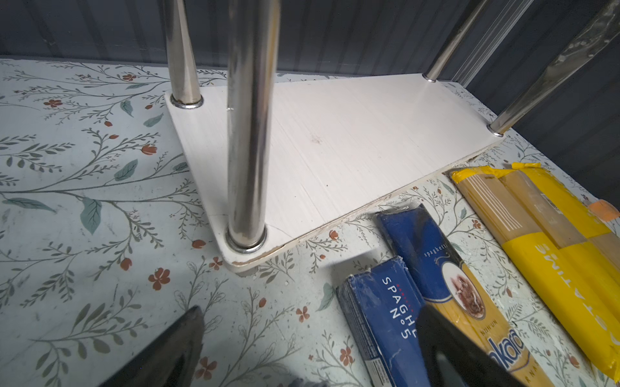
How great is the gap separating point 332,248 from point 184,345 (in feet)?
0.60

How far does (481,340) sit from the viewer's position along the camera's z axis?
205mm

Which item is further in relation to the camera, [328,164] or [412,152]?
[412,152]

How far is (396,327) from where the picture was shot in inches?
6.93

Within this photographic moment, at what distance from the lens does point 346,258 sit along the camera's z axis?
0.25 metres

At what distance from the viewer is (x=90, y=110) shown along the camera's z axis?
269mm

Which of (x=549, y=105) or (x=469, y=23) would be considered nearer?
(x=469, y=23)

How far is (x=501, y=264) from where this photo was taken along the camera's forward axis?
30.0 centimetres

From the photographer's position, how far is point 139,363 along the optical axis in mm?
63

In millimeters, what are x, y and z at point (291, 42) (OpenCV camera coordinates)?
(-39, -293, 452)

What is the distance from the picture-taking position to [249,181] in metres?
0.10

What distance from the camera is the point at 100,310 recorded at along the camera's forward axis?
167 mm

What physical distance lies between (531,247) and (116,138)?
0.55 metres

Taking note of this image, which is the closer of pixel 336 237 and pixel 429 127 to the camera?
pixel 336 237

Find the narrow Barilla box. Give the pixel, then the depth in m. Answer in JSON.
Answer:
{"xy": [378, 311], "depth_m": 0.182}

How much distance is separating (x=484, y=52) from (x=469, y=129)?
0.50 metres

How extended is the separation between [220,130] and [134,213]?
11.4cm

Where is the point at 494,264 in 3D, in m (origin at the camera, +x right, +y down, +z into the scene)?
(0.252, 0.091, 0.298)
